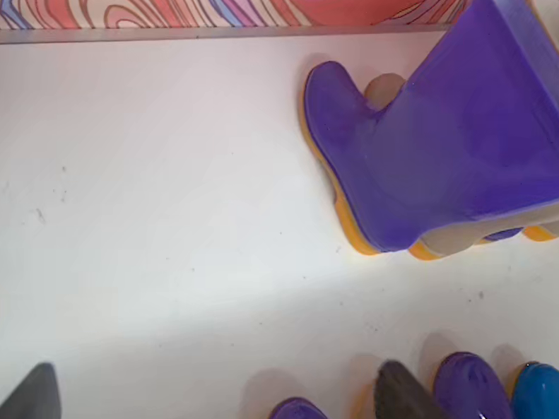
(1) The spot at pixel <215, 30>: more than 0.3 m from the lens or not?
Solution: Yes
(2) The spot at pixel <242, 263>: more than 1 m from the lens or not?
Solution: No
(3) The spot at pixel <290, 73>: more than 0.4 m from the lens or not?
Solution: Yes
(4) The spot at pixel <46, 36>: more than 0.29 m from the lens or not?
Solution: Yes
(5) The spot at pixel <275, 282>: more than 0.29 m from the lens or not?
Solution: Yes
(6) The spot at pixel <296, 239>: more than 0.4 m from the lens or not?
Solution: Yes
